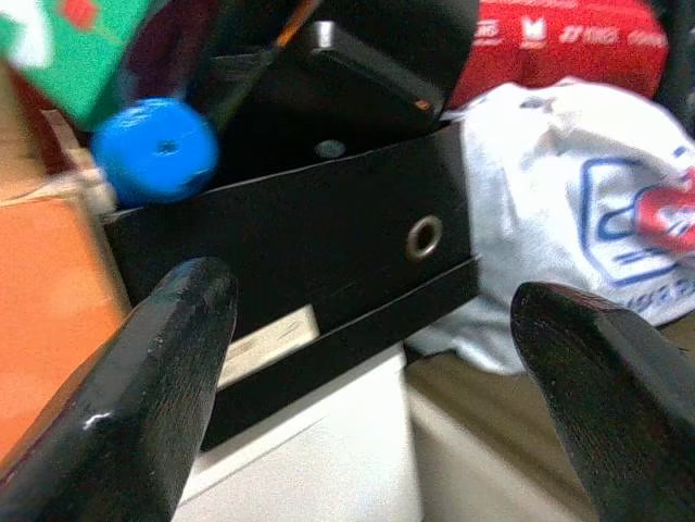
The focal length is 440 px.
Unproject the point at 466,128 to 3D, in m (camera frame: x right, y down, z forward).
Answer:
(0.096, -0.111, 0.363)

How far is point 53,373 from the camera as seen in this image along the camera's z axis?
7.35 inches

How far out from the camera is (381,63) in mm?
209

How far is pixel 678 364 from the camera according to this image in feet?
0.203

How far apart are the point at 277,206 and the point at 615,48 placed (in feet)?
1.316

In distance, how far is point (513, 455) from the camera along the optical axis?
252 millimetres

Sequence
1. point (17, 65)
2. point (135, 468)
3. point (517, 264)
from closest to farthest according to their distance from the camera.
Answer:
point (135, 468)
point (17, 65)
point (517, 264)

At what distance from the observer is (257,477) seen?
27.2cm

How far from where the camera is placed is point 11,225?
165 mm

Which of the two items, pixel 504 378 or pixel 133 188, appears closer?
pixel 133 188

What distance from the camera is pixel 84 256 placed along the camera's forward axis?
178mm

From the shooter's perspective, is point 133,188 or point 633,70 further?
point 633,70

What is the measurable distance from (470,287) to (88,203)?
23.4 cm

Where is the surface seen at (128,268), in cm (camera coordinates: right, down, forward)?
(-9.3, 0.2, 18.4)

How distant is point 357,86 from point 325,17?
0.034 meters

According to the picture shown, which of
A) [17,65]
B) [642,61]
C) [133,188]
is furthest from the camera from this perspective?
[642,61]

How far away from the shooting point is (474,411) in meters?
0.295

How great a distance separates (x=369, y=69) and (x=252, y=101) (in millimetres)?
58

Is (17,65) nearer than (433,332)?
Yes

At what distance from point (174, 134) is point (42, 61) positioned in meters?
0.114

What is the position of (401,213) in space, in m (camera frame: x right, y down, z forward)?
(0.030, -0.029, 0.260)

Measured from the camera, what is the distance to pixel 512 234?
1.042 ft

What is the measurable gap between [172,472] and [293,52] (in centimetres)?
18.1
